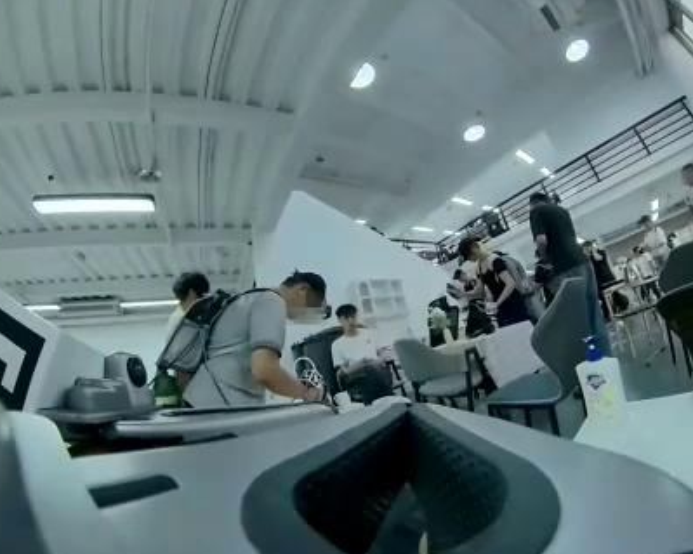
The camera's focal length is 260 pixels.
- Find the distance between pixel [598, 398] and the camera. Report lengths in feet. Roughly is fine.
- Approx. 1 ft.
- From the camera's point of view, is pixel [198, 219] more than 5 ft away?
- Yep.
- depth of pixel [513, 356]
Report lengths in feet. Roughly is fine.
- Approx. 4 ft.
- Is pixel [374, 256] or is pixel [424, 367] the farther one from the camera?
- Pixel [374, 256].
